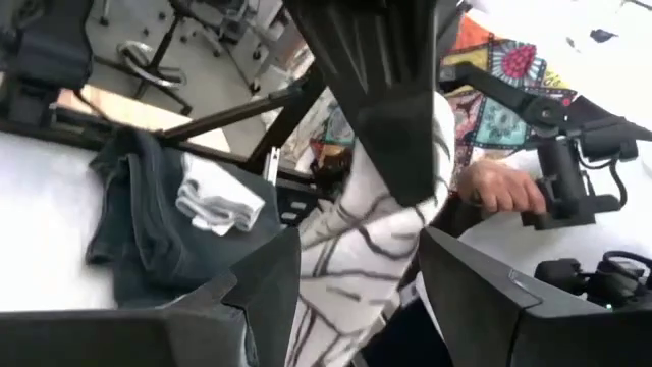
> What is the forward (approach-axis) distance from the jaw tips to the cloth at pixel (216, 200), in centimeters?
33.3cm.
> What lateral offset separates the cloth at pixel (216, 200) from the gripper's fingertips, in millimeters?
170mm to the left or so.
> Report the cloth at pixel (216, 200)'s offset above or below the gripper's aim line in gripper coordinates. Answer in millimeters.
The gripper should go 121mm down.
